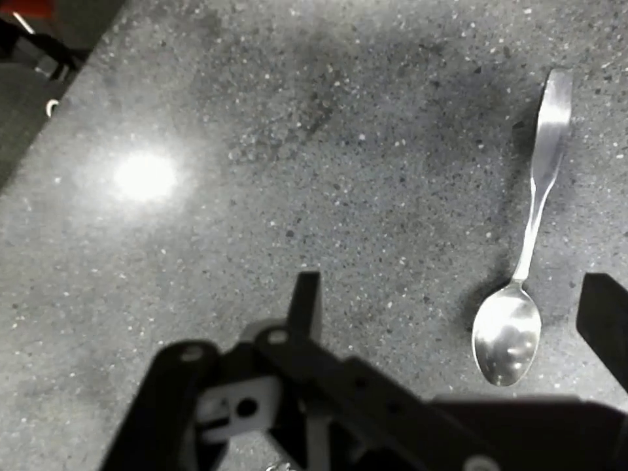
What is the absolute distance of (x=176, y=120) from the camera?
0.792 ft

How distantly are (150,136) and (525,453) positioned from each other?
0.723 feet

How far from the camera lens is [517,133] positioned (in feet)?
0.751

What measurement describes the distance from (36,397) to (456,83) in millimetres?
305

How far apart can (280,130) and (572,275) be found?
0.579ft

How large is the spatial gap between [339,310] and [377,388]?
184 mm

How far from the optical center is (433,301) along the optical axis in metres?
0.266

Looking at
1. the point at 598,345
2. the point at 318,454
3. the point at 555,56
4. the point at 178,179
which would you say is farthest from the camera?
the point at 178,179

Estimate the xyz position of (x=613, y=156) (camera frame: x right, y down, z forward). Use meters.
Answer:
(0.151, -0.040, 0.230)

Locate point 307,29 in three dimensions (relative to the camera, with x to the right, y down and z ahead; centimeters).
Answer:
(-0.3, -9.4, 22.1)

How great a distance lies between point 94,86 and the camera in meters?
0.240

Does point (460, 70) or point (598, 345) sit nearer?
point (598, 345)

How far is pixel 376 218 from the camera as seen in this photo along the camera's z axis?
251mm

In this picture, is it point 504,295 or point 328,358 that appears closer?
point 328,358

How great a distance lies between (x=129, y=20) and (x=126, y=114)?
0.043m

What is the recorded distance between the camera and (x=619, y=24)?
20.8cm

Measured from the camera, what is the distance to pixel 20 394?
0.311m

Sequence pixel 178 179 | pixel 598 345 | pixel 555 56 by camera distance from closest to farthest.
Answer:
1. pixel 598 345
2. pixel 555 56
3. pixel 178 179

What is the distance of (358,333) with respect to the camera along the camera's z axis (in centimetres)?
27.7

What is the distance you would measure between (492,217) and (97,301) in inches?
8.78

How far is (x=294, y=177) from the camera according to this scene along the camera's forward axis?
0.247 meters

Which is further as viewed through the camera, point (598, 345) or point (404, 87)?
point (404, 87)

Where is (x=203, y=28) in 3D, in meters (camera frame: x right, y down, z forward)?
(-0.050, -0.095, 0.225)
